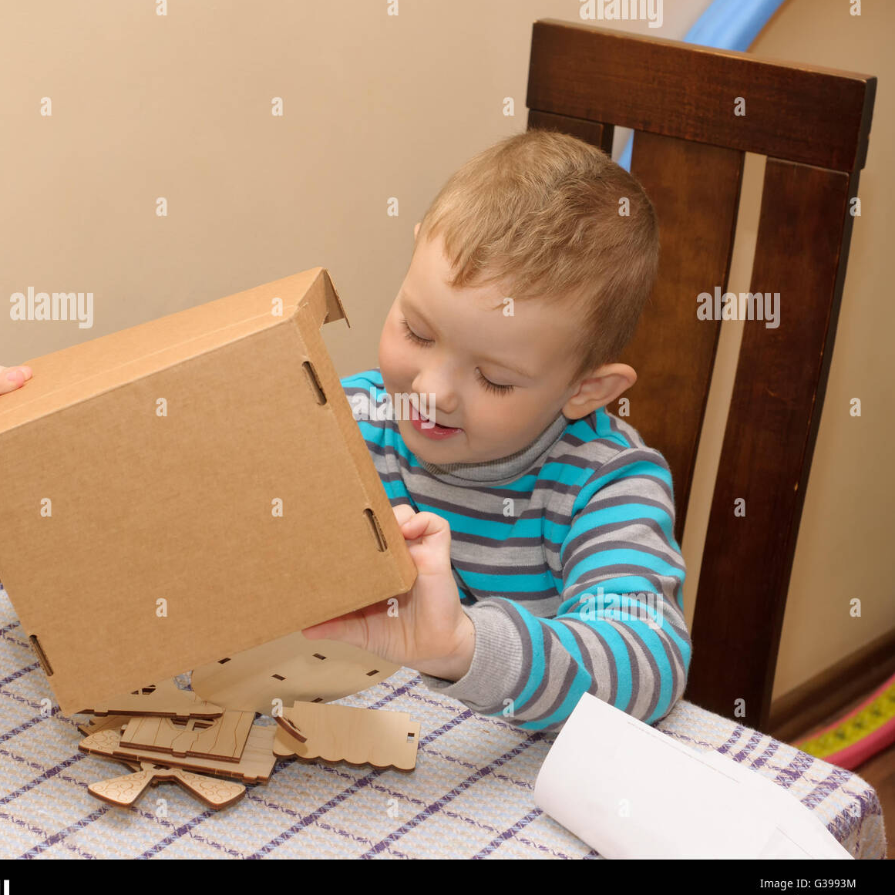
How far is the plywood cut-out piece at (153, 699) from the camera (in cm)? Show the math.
Endpoints: (81, 710), (221, 714)
Physical span ≈ 8.4 cm
Span in the image = √((221 − 81)² + (714 − 710)²) = 140 px
Focal length ≈ 1100 px
Depth = focal length × physical span / span in the image = 1100 × 8.4 / 140 = 66.0 cm
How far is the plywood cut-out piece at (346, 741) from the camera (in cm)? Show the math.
Endpoints: (278, 727), (419, 743)
Physical span ≈ 8.4 cm
Span in the image = √((419 − 278)² + (743 − 727)²) = 142 px
Depth = focal length × physical span / span in the image = 1100 × 8.4 / 142 = 65.1 cm
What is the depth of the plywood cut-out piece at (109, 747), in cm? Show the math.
Endpoints: (79, 749), (273, 745)
Physical span ≈ 11.0 cm
Span in the image = √((273 − 79)² + (749 − 745)²) = 194 px
Depth = focal length × physical span / span in the image = 1100 × 11.0 / 194 = 62.4 cm
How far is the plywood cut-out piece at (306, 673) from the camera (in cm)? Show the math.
Endpoints: (200, 697), (383, 660)
Physical span ≈ 11.5 cm
Span in the image = √((383 − 200)² + (697 − 660)²) = 187 px
Depth = focal length × physical span / span in the image = 1100 × 11.5 / 187 = 67.6 cm
